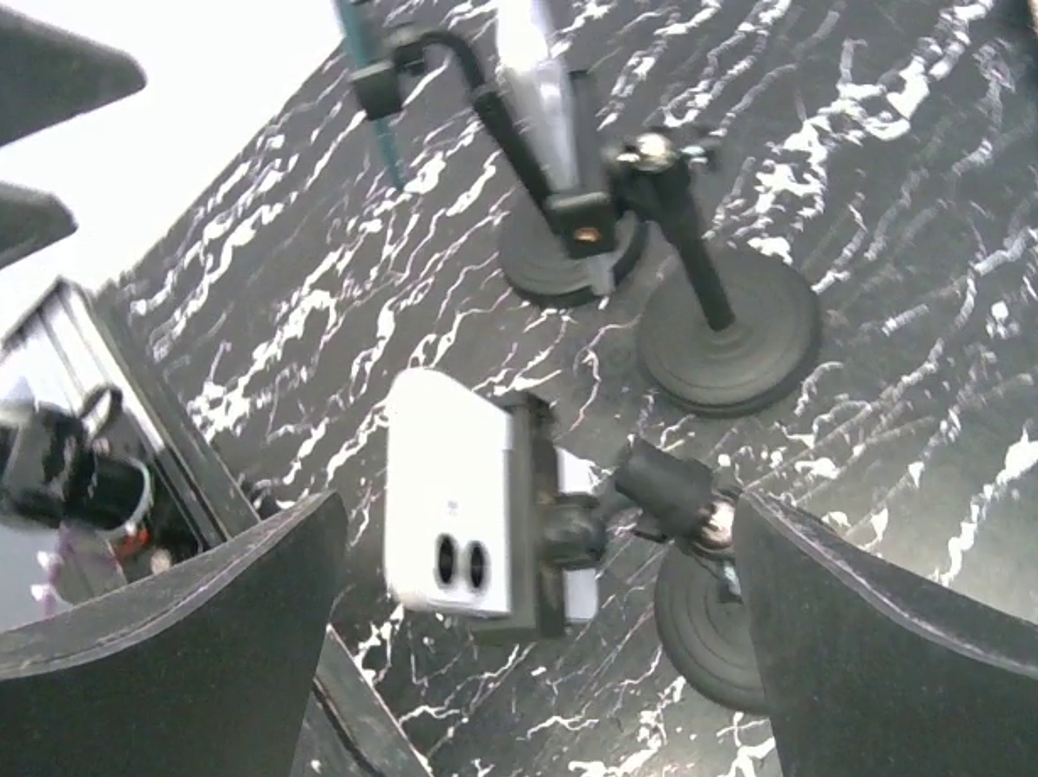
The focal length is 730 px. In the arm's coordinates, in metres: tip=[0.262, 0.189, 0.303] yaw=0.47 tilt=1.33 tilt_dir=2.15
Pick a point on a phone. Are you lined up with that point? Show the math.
Phone: pixel (448, 561)
Going straight down, the gripper lands at: (751, 663)
Error right in the image ≈ -0.047 m
Error up in the image ≈ 0.004 m
Image right, in the arm's axes = (cos(yaw), sin(yaw)) = (cos(0.47), sin(0.47)) = (0.892, 0.453)
Image up, in the arm's axes = (-sin(yaw), cos(yaw)) = (-0.453, 0.892)
Move = error right × image right + error up × image up = -0.047 × (0.892, 0.453) + 0.004 × (-0.453, 0.892) = (-0.044, -0.018) m
Goal = tip + move = (0.262, 0.189) + (-0.044, -0.018) = (0.218, 0.171) m
Length of the move = √((-0.044)² + (-0.018)²) = 0.048 m
Lined up (within 0.02 m)? 0.048 ≥ 0.02, so no
